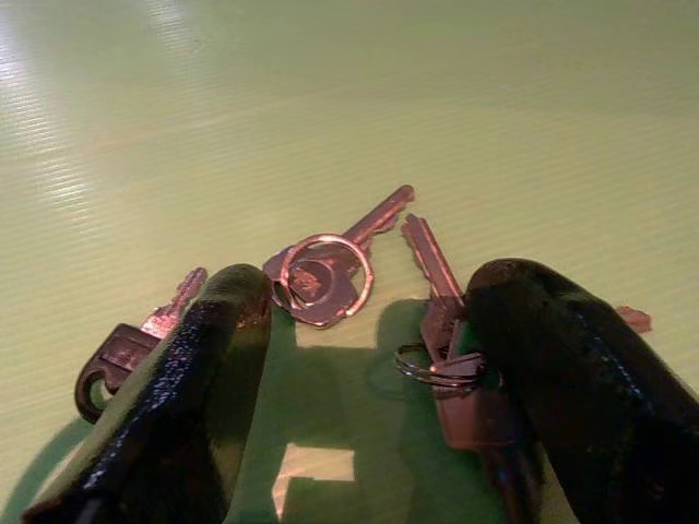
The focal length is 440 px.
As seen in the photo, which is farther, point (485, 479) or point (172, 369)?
point (485, 479)

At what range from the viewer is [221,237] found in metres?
0.129

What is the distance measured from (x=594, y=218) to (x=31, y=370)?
15.8cm

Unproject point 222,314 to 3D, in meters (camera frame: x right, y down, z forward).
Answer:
(-0.022, 0.010, 0.077)

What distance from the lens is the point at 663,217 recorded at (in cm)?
13.3

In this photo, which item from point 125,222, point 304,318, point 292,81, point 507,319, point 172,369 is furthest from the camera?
point 292,81

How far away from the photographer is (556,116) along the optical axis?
0.155 metres

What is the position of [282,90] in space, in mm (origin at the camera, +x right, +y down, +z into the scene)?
(-25, -62, 162)

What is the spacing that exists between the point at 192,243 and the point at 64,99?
84mm

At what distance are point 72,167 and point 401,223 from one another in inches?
4.22

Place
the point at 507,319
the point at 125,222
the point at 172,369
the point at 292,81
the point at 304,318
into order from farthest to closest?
the point at 292,81
the point at 125,222
the point at 304,318
the point at 507,319
the point at 172,369

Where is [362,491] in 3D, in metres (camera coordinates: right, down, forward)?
(0.002, 0.049, 0.093)

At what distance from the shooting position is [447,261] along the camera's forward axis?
0.410 ft

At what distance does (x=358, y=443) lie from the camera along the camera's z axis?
98mm

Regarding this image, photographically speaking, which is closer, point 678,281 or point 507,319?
point 507,319

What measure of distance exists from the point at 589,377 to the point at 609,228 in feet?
0.264

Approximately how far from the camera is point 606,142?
0.149 m

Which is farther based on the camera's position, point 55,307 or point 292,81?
point 292,81

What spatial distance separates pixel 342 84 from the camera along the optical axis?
0.536 feet

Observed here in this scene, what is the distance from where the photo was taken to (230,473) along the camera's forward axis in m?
0.075

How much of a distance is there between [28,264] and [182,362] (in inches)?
3.51

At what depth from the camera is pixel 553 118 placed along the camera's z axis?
0.155 m

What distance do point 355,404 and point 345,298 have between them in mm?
26
